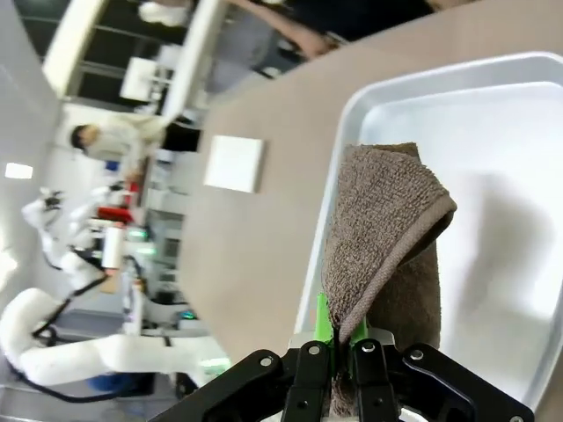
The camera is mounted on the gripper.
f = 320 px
Question: The tray at column 492, row 221 and the cloth at column 378, row 228: distance? Round it.
Answer: around 7 in

Question: is the tray at column 492, row 221 closer than 20 in to the camera
(Y/N)
Answer: Y

Question: The cloth at column 378, row 228 is how far from the camera? Round it.
Answer: around 5 in

Question: In the actual world, pixel column 519, row 265 is how far from pixel column 14, row 199? Round it.
Answer: around 189 in

Question: Guess how far pixel column 23, row 252 is from the lens. Round it.
Answer: around 150 in

Question: Is it pixel column 14, row 199 or pixel column 47, row 120 that's closer to the camera?
Answer: pixel column 14, row 199

Question: Pixel column 228, row 302 nearer to the lens than pixel column 292, row 148? (Y/N)
Answer: N

Question: Any idea how far pixel column 47, row 120 is from pixel column 228, row 302? Round it.
Answer: around 209 in

